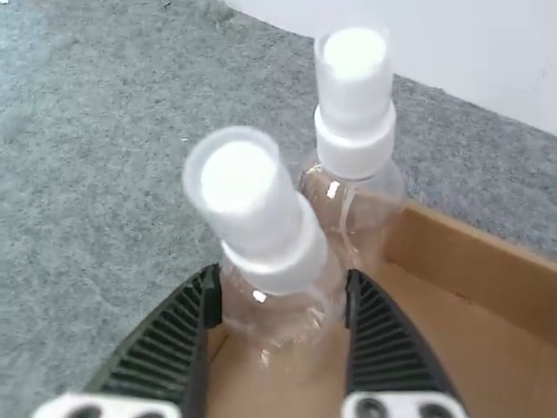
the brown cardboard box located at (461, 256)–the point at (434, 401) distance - 12.2 cm.
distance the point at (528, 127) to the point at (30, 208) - 33.9 cm.
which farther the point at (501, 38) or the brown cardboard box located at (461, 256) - The point at (501, 38).
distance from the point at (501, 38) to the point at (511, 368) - 20.0 cm.
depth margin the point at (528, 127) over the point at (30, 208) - 3.9 cm.
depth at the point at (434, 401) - 7.5 cm.
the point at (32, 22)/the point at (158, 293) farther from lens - The point at (32, 22).
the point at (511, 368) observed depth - 18.9 cm.
